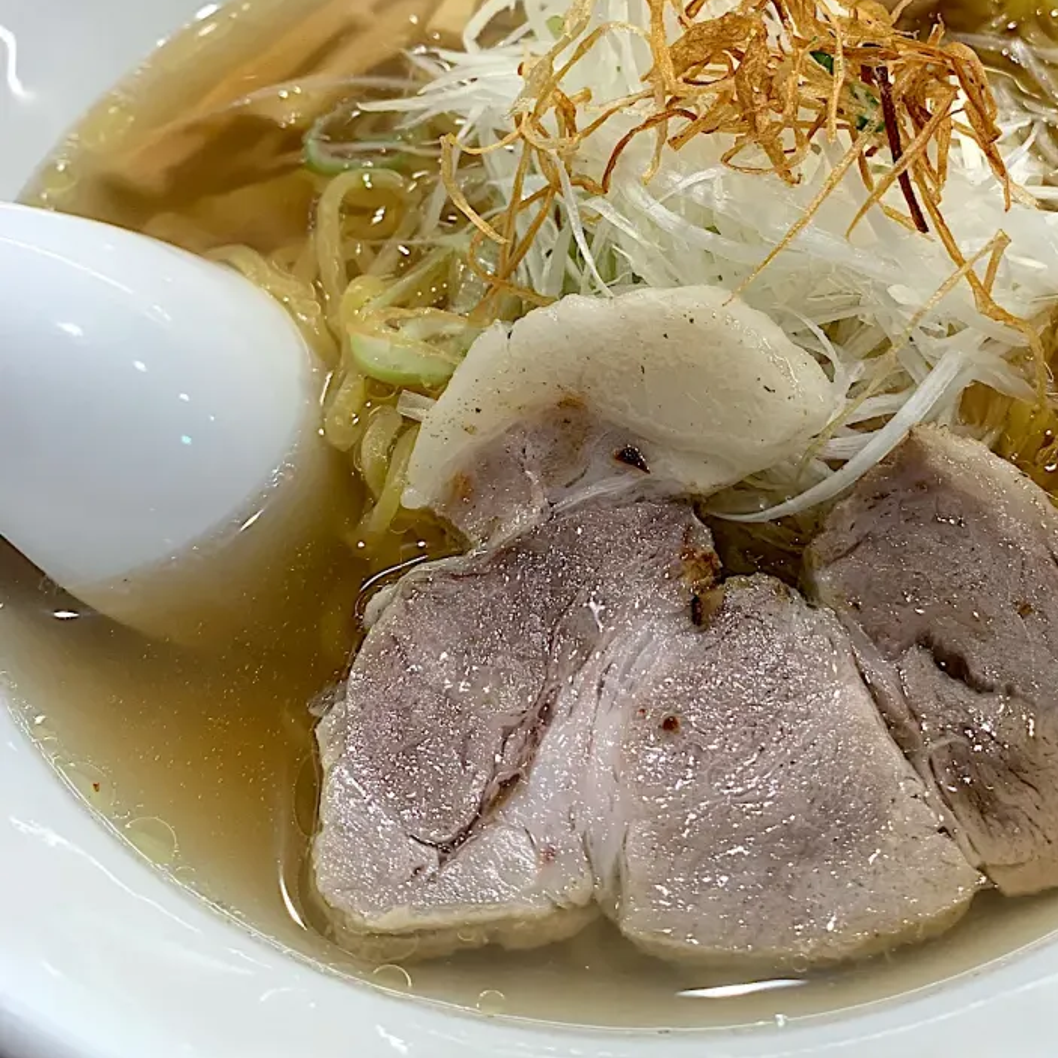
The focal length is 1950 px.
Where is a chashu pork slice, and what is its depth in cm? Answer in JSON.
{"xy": [622, 760], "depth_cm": 24.1}
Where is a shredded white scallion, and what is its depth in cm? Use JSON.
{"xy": [754, 215], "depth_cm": 26.5}
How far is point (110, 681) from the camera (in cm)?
26.1
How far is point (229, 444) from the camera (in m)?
0.267
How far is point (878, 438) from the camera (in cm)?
26.1
